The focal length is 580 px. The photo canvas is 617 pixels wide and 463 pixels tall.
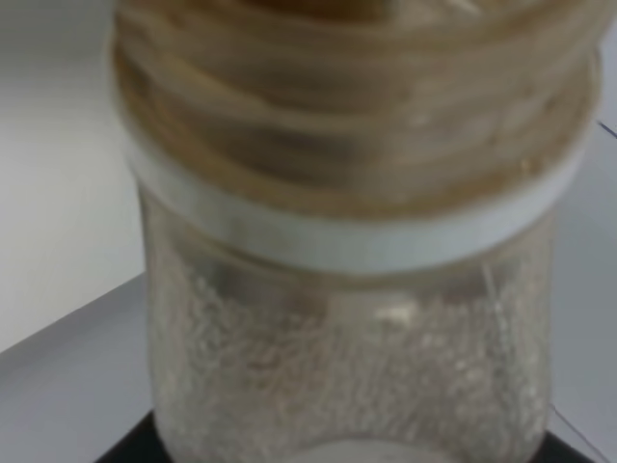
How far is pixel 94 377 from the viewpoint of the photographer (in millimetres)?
392

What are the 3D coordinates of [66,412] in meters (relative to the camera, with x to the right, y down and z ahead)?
(-0.160, 0.118, 0.392)

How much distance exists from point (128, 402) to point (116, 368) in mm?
52

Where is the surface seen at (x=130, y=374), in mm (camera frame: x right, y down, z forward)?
(-127, 101, 423)

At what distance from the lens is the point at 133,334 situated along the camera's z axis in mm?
397

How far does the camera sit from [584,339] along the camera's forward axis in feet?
1.666

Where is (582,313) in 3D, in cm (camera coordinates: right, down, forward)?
(24.1, 6.8, 51.2)

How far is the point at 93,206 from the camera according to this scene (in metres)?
0.315

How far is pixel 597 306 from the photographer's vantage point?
51.2cm

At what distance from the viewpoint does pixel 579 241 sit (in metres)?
0.522

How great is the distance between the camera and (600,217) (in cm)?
52.5

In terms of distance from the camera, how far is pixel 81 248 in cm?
33.0

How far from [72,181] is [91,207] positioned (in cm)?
2.7

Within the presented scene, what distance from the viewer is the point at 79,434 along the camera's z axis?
1.387 feet

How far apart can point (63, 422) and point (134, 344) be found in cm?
6.8
